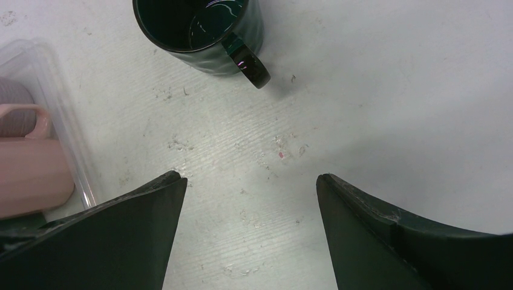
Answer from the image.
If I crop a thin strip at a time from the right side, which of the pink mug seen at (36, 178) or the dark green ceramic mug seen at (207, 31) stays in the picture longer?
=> the pink mug
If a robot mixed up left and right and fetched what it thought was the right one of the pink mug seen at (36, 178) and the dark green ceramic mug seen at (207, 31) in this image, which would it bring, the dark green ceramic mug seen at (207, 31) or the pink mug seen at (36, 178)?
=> the pink mug
